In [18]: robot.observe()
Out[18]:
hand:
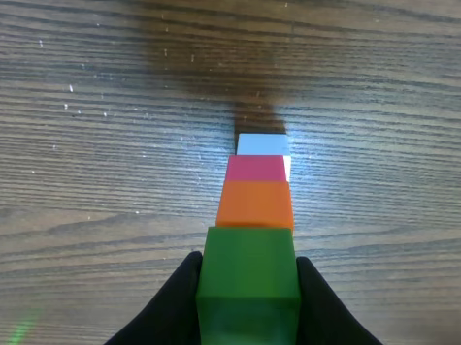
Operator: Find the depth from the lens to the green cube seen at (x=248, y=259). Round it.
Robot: 8 centimetres.
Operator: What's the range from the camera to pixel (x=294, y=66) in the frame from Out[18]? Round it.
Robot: 15 centimetres.
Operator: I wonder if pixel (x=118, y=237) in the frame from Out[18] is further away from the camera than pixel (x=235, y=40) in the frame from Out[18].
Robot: Yes.
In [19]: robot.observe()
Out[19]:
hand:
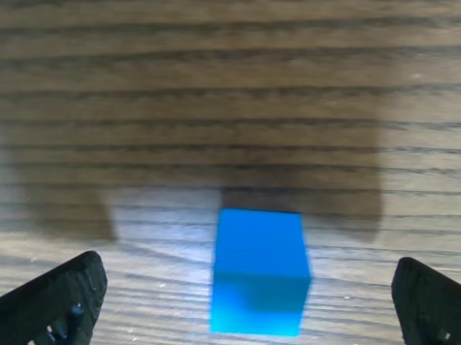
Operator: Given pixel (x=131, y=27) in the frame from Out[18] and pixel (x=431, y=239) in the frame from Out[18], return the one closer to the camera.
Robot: Pixel (x=131, y=27) in the frame from Out[18].
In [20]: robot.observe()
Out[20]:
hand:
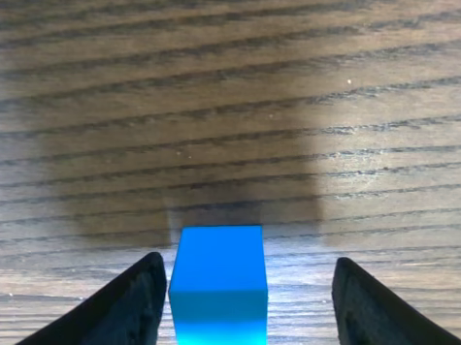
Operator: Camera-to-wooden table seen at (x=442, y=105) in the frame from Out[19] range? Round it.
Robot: 8 centimetres.
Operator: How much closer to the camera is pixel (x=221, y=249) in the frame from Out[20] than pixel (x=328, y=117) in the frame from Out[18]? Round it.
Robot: 7 centimetres.
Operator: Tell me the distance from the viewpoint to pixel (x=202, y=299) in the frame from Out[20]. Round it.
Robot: 8 centimetres.
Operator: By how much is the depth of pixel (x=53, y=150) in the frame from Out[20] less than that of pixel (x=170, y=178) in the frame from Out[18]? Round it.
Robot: 9 centimetres.
